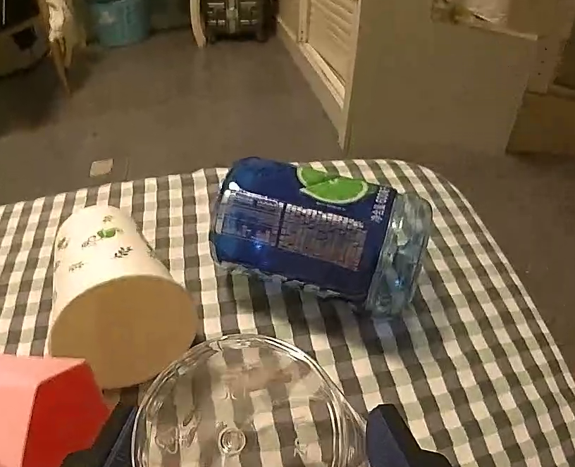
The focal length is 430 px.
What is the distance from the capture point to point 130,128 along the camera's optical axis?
4.735 ft

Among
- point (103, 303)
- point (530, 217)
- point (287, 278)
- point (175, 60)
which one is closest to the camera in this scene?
point (103, 303)

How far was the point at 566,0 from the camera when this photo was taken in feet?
3.277

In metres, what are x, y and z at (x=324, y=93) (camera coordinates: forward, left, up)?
(1.512, -0.137, 0.509)

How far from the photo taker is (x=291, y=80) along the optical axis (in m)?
1.759

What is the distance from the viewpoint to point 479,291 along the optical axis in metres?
0.263

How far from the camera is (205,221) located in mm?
295

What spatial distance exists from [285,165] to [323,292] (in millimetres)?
71

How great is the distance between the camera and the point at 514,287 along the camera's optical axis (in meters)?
0.268

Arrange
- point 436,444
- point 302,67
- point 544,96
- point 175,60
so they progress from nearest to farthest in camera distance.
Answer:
1. point 436,444
2. point 544,96
3. point 302,67
4. point 175,60

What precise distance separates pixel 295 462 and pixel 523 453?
167mm

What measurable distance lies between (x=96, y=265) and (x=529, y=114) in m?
1.558

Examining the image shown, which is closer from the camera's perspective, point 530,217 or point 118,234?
point 118,234

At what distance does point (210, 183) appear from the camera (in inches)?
12.83

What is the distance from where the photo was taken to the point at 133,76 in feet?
5.906

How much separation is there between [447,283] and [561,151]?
1612mm

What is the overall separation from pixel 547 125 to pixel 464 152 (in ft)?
1.268

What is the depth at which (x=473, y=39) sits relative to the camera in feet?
3.612

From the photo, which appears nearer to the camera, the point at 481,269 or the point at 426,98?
the point at 481,269

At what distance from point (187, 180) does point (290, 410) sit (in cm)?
25.9

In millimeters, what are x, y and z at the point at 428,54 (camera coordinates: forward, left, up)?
(1124, -402, 520)

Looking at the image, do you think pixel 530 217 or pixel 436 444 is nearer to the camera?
pixel 436 444

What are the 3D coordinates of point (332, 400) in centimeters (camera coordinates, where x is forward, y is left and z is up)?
(9.6, -1.1, -3.9)
